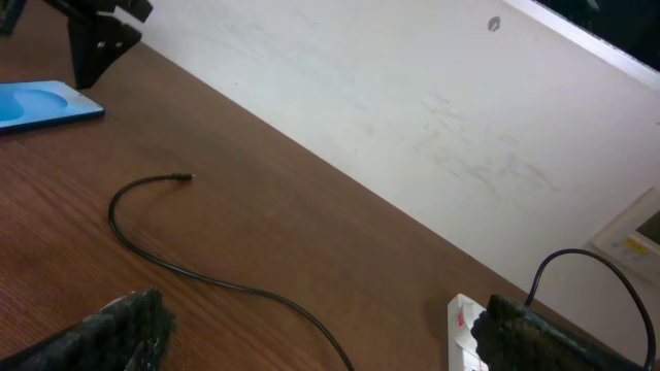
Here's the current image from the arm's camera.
Query: Sideways, where's the phone compared to the fingertips, in cm? Answer in JSON. Positive means right.
Result: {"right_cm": -31.5}
Query: Measured only along the gripper's pointing direction, how far away from the fingertips is the phone, in cm? Answer in JSON.
Result: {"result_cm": 29.0}
